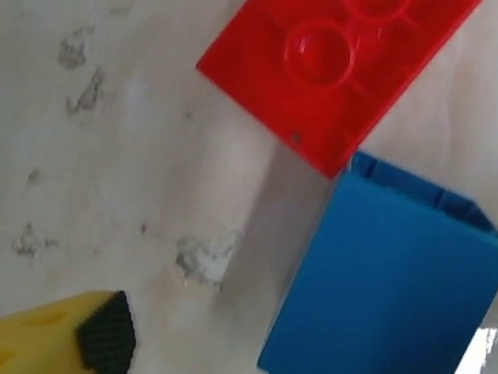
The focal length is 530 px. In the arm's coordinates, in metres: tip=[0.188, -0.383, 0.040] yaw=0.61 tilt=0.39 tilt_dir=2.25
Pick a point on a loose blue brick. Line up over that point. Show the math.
Loose blue brick: at (389, 311)
Where the gripper would land: (330, 314)
Error right in the image ≈ 0.010 m
Error up in the image ≈ 0.003 m
Image right, in the arm's axes = (cos(yaw), sin(yaw)) = (cos(0.61), sin(0.61)) = (0.820, 0.573)
Image up, in the arm's axes = (-sin(yaw), cos(yaw)) = (-0.573, 0.820)
Move = error right × image right + error up × image up = 0.010 × (0.820, 0.573) + 0.003 × (-0.573, 0.820) = (0.006, 0.008) m
Target = tip + move = (0.188, -0.383) + (0.006, 0.008) = (0.194, -0.375) m
Distance to move = √(0.006² + 0.008²) = 0.010 m
Lined up before moving (within 0.02 m)? 0.010 < 0.02, so yes
